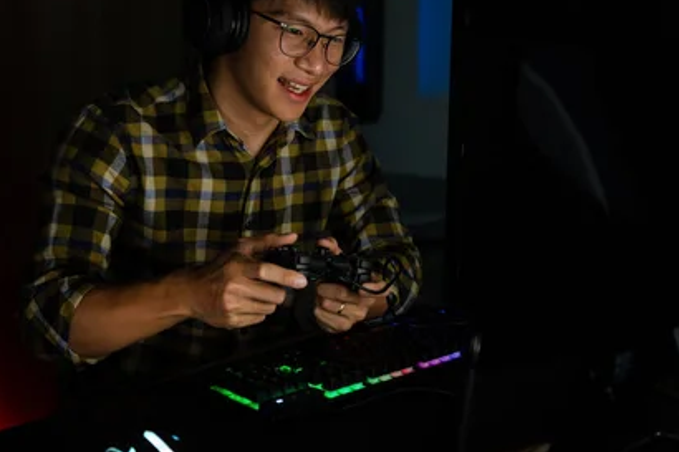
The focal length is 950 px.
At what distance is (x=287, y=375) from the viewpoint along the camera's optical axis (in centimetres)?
104

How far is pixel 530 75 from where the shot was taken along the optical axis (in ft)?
2.52

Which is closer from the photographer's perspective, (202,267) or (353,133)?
(202,267)

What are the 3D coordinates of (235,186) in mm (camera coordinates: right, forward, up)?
(-154, 1412, 59)

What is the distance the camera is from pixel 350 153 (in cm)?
156

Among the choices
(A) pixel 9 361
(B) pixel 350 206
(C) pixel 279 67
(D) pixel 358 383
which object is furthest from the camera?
(A) pixel 9 361

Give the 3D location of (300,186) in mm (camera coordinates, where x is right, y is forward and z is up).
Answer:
(-62, 1501, 63)

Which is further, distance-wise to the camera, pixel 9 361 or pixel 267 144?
pixel 9 361

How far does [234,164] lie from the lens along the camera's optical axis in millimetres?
1408

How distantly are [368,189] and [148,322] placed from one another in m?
0.54

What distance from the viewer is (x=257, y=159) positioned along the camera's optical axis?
1435 mm

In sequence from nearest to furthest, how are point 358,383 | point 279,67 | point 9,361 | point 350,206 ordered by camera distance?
point 358,383 < point 279,67 < point 350,206 < point 9,361

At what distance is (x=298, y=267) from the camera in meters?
1.06

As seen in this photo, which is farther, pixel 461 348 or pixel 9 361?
pixel 9 361

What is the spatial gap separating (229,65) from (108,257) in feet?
1.07

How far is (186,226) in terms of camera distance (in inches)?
54.5

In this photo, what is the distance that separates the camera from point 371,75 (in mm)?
2311

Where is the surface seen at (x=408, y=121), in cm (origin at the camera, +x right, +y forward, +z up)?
(17, 235, 26)

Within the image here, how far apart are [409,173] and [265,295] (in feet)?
4.40

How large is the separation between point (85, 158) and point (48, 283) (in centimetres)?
19

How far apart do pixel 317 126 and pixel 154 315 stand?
527mm

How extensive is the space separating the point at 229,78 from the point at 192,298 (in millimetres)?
426

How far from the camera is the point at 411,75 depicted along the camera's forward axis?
2337 millimetres
